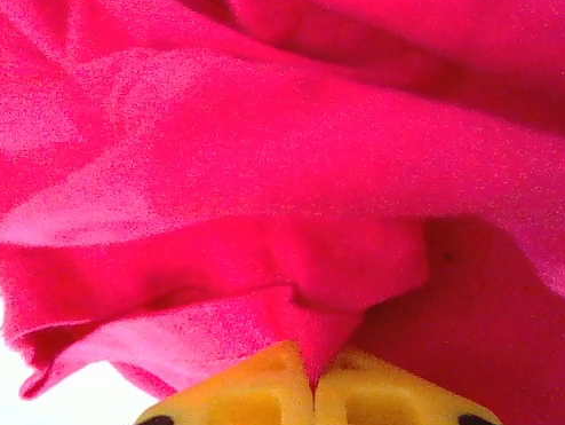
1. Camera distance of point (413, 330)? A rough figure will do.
approx. 10 centimeters
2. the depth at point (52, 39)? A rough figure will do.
approx. 15 centimeters
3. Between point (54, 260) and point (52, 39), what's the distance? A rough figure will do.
approx. 8 centimeters
